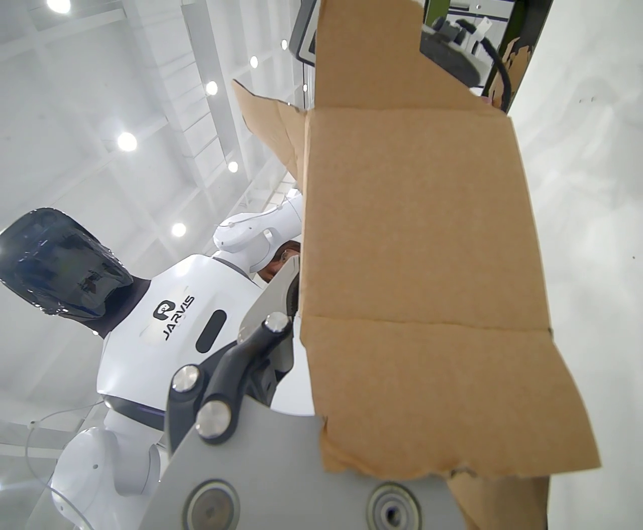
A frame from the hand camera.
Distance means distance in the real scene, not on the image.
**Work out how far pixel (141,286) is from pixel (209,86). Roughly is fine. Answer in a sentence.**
Pixel (141,286) and pixel (209,86) sit about 17 ft from each other.

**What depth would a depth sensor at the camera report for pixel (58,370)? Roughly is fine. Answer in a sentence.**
The estimated depth of pixel (58,370) from the camera is 10 ft.

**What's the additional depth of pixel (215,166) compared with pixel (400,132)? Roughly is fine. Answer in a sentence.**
Compared with pixel (400,132), pixel (215,166) is farther from the lens by 16 ft.

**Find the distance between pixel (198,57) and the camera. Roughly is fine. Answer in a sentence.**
Pixel (198,57) lies at roughly 14 ft from the camera.

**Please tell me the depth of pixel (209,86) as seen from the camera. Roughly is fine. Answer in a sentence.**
Pixel (209,86) has a depth from the camera of 14 ft.

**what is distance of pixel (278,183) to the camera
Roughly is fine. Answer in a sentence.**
In camera coordinates, pixel (278,183) has a depth of 22 ft.

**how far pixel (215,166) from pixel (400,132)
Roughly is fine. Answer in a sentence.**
Taking depth into account, pixel (215,166) and pixel (400,132) are 19 ft apart.

